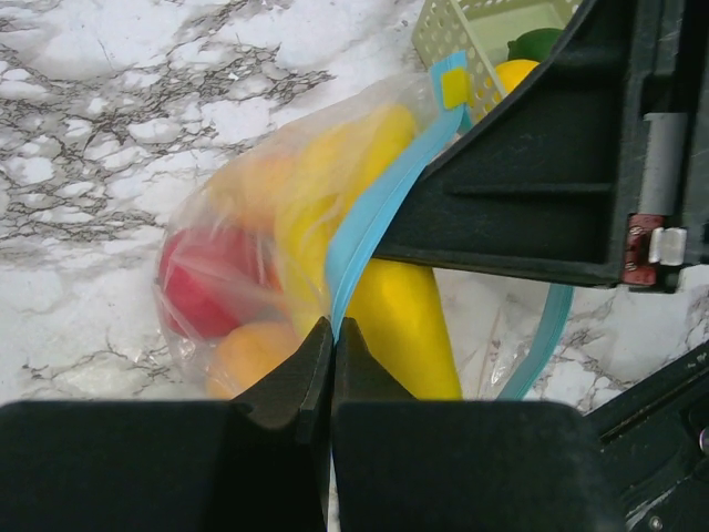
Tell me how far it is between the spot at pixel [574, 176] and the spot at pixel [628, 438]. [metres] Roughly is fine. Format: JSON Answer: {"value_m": 0.38}
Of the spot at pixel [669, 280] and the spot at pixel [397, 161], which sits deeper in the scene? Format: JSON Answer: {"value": "spot at pixel [397, 161]"}
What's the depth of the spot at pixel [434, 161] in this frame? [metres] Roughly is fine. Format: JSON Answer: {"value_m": 0.14}
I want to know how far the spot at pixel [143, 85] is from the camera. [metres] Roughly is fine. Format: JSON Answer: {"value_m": 0.36}
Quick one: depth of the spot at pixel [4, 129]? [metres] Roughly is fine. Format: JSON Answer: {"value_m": 0.33}
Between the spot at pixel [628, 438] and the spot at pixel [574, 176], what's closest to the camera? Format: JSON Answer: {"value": "spot at pixel [574, 176]"}
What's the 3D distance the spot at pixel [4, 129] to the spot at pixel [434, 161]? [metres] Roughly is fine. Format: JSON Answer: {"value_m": 0.35}
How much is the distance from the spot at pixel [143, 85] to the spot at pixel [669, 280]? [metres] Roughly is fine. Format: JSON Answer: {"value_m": 0.39}
